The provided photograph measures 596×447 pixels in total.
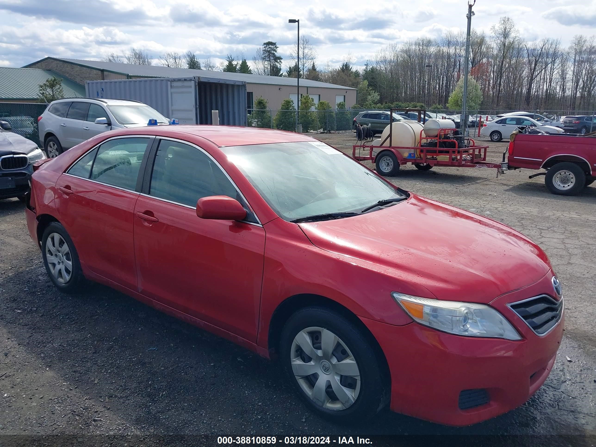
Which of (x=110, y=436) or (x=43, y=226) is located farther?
(x=43, y=226)

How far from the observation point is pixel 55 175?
459cm

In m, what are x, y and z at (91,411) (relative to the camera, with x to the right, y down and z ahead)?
(-1.27, 1.15, 2.95)

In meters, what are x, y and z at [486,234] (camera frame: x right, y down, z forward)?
(1.27, 0.07, 3.26)

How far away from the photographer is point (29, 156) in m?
8.68

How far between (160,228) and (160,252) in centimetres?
18

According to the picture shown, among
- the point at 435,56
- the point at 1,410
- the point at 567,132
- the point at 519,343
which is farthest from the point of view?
the point at 435,56

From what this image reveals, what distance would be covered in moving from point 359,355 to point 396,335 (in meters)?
0.24

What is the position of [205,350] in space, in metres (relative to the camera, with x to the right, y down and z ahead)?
(-0.71, 0.98, 3.70)

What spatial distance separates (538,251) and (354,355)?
157cm

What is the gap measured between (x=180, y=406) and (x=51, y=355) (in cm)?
126

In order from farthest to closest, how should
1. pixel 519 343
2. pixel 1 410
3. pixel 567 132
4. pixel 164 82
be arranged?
pixel 164 82 → pixel 567 132 → pixel 1 410 → pixel 519 343

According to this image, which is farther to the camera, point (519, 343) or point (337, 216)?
point (337, 216)

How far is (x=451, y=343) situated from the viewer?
93.2 inches

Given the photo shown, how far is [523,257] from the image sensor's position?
2.98m

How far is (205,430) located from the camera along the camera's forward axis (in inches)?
109

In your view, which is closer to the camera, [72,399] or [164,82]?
[72,399]

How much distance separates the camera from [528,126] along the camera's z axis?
24.8 metres

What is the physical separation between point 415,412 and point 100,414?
1.86 metres

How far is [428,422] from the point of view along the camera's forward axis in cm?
288

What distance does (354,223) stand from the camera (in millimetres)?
3109

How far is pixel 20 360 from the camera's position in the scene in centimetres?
353

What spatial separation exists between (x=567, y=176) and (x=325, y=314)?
1026cm
